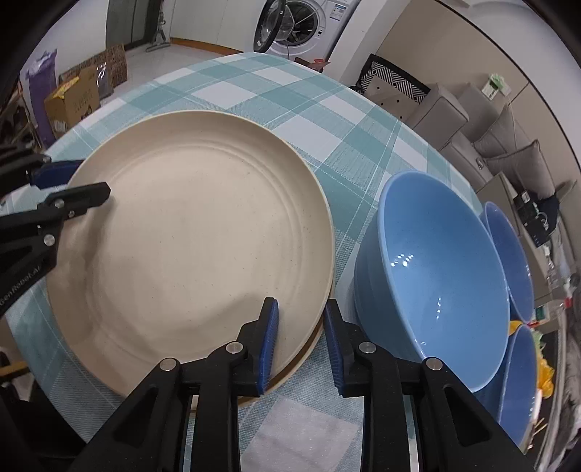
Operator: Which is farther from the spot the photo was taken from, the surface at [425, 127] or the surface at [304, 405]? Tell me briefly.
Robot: Looks like the surface at [425, 127].
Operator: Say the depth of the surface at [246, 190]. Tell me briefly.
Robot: That's 15.4 cm.
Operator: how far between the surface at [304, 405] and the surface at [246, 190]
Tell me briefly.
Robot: That's roughly 16.3 cm.
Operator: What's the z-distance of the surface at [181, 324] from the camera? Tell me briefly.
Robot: Roughly 12.4 cm.
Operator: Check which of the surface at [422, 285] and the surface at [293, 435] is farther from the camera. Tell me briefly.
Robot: The surface at [422, 285] is further.
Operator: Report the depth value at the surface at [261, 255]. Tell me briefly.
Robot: 14.3 cm.
